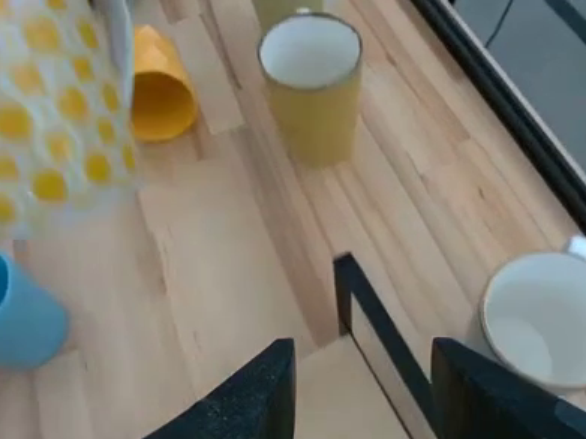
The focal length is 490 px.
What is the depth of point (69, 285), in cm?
47.7
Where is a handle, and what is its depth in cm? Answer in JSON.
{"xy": [577, 247], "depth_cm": 35.0}
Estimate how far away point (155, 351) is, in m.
0.443
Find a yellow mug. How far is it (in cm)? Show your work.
Position in the image: (165, 102)
Endpoints: (164, 38), (164, 140)
Span in the image = 140 - 38 = 102 px
True span ≈ 10.6 cm
Depth = focal length * true span / span in the image = 490 * 10.6 / 102 = 50.9 cm
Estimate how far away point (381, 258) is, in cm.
46.6
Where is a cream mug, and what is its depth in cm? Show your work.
Position in the image: (555, 309)
Endpoints: (532, 254), (582, 387)
Span in the image = sqrt((582 - 532)^2 + (387 - 254)^2) = 142 px
True span ≈ 9.1 cm
Depth = focal length * true span / span in the image = 490 * 9.1 / 142 = 31.4 cm
